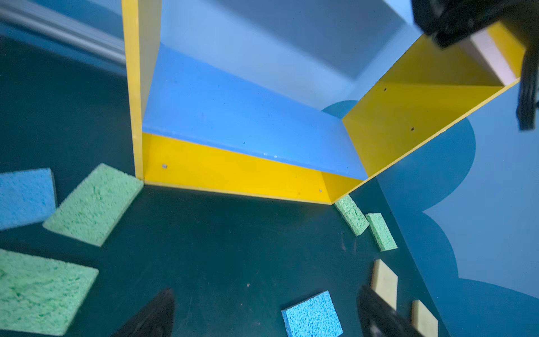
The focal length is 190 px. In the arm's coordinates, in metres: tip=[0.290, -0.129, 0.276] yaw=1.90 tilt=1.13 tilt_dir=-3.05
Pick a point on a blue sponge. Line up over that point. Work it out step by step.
Blue sponge: pixel (311, 320)
Where the gripper would land: (182, 316)
Offset right in the picture ~ 0.236 m
Offset up in the picture ~ -0.003 m
Picture right, in the arm's axes = (cos(yaw), sin(yaw)) = (cos(1.90), sin(1.90)) = (-0.323, 0.946)
Picture up, in the arm's axes = (-sin(yaw), cos(yaw)) = (-0.946, -0.323)
Move = offset right * picture right + offset up * picture up = 0.236 * (-0.323, 0.946) + (-0.003) * (-0.946, -0.323) = (-0.073, 0.224) m
Goal = tip + move = (0.290, -0.129) + (-0.073, 0.224) = (0.217, 0.095) m
Distance to move = sqrt((-0.073)**2 + 0.224**2) = 0.236 m
Already lined up (within 0.02 m)? 0.236 >= 0.02, so no
